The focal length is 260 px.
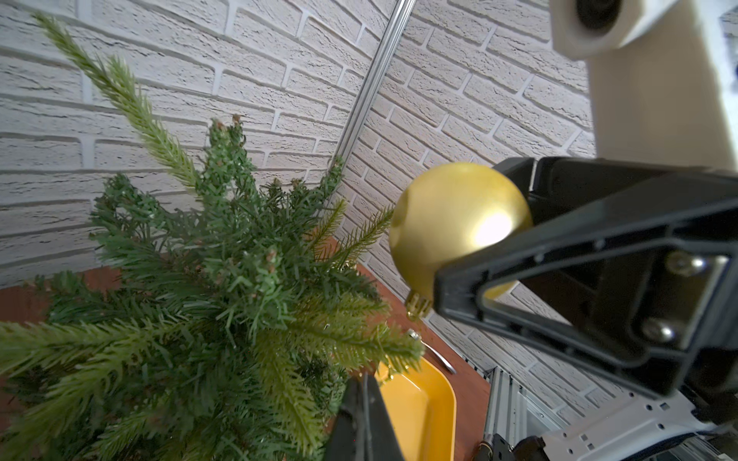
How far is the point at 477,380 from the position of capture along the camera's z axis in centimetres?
64.7

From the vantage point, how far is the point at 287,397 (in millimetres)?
120

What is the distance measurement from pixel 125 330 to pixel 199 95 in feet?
1.483

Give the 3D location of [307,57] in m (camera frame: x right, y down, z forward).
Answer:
(-0.125, -0.369, 0.568)

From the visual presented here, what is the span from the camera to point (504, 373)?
2.269ft

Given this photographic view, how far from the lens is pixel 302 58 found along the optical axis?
1.844 feet

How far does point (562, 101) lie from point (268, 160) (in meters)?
0.669

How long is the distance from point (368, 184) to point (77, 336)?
2.415 ft

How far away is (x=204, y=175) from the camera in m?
0.133

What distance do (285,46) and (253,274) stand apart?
0.567 m

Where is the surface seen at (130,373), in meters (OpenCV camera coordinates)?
(-0.124, 0.068, 0.136)

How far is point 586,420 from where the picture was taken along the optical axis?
1.215 ft

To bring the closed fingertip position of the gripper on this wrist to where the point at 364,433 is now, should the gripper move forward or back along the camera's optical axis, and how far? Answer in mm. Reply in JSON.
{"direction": "back", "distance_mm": 27}

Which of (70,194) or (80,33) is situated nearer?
(80,33)

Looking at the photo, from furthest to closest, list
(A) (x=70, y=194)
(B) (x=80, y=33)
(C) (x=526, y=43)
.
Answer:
1. (C) (x=526, y=43)
2. (A) (x=70, y=194)
3. (B) (x=80, y=33)

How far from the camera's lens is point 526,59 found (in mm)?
557

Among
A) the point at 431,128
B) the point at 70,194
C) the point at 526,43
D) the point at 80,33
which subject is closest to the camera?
the point at 80,33

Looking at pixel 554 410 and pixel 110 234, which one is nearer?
pixel 110 234

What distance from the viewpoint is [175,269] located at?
174mm

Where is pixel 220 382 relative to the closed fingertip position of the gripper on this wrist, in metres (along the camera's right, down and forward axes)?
(-0.075, 0.021, 0.040)

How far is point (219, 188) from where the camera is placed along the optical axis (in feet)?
0.452

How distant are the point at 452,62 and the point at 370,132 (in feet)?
0.888

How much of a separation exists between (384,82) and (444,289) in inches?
30.66

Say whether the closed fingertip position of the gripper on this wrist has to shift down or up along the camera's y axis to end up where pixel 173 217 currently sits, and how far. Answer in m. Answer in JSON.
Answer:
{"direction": "up", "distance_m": 0.062}

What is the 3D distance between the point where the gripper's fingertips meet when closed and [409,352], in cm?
2.0

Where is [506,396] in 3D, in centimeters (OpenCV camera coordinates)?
(34.8, 36.7, 63.2)
